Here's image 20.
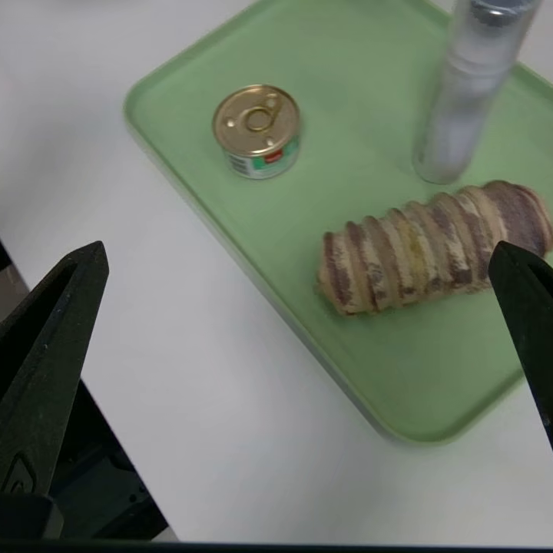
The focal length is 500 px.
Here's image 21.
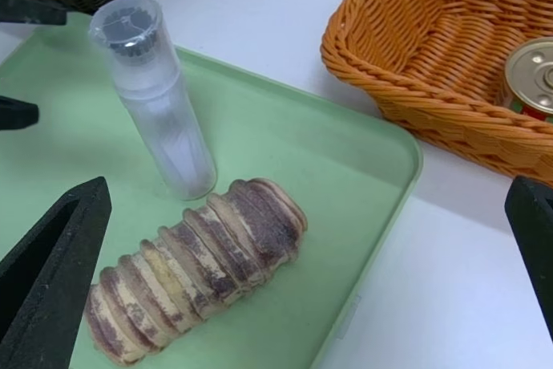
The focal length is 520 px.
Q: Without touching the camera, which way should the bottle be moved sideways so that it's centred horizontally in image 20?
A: Left.
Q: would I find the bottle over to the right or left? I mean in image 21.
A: Left.
